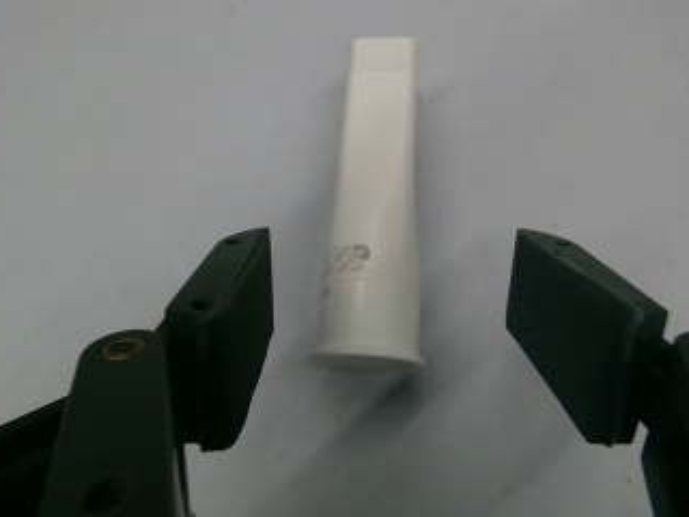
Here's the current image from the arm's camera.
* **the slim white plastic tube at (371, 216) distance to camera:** 114 mm
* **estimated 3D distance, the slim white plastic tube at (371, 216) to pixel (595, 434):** 65 mm
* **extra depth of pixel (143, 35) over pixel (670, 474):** 107 mm
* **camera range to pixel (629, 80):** 142 mm
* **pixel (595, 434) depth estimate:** 77 mm
